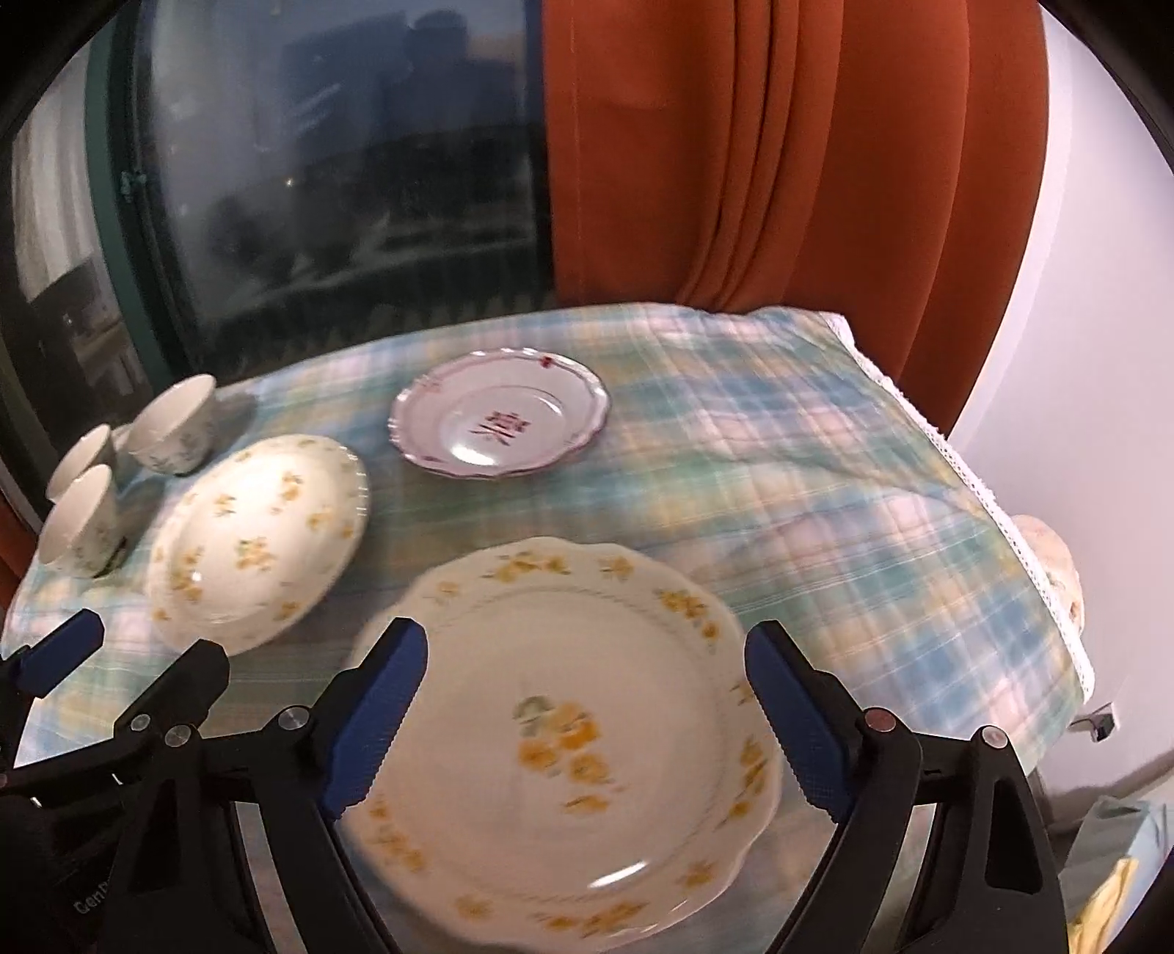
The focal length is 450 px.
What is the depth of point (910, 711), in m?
0.204
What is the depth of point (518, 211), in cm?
56.1
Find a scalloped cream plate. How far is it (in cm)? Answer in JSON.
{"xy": [577, 783], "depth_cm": 19.0}
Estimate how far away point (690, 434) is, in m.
0.371
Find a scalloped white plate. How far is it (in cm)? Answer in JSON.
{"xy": [503, 412], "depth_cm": 38.2}
